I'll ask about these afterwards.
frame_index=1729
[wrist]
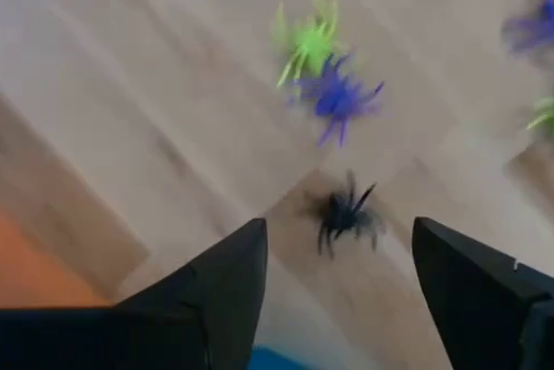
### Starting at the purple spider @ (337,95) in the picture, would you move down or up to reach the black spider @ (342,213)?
down

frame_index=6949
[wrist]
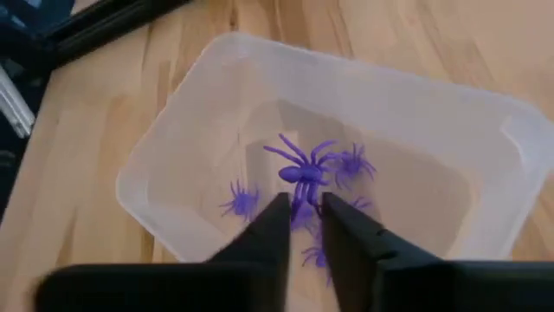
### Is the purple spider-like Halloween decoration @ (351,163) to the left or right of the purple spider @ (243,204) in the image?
right

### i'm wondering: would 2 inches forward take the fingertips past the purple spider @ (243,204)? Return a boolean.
False

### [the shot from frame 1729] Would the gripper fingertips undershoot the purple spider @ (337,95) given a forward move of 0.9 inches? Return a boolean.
True

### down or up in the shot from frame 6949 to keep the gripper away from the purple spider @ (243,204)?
up

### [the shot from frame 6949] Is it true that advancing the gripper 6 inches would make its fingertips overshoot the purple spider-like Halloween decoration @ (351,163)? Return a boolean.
True

